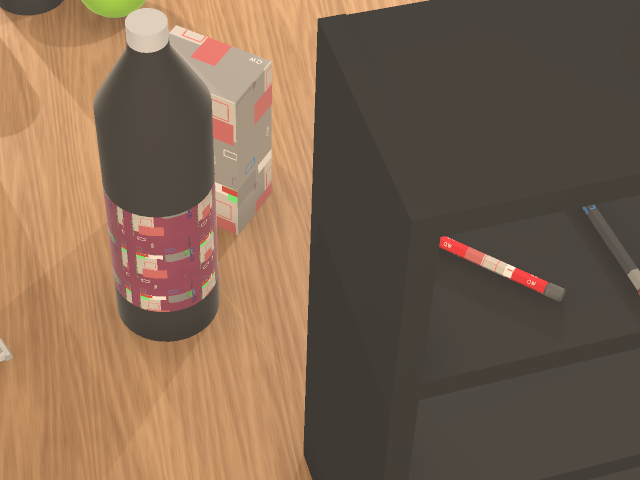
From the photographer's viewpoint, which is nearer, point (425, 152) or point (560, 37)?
point (425, 152)

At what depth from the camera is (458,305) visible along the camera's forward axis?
34.70 inches

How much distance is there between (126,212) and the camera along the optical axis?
44.31 inches

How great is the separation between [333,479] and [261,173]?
34.5 centimetres

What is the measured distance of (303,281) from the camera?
4.216 feet

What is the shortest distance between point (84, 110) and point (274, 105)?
0.184m

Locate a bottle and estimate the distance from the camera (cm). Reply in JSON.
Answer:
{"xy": [159, 185], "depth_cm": 109.5}

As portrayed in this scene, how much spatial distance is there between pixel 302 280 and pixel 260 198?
3.78 inches

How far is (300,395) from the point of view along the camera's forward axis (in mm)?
1204

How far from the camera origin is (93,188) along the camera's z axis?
1.353 m

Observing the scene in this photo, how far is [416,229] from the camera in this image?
0.737 m

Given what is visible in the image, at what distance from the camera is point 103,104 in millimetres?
1072

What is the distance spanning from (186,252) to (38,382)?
171 millimetres

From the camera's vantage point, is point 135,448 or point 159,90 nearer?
point 159,90

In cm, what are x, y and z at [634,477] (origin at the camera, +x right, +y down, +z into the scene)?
(24.4, 18.5, 114.0)

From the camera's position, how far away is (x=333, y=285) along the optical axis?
36.81 inches

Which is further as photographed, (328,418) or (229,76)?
(229,76)

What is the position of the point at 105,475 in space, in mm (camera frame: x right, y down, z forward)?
(-168, 184, 1148)
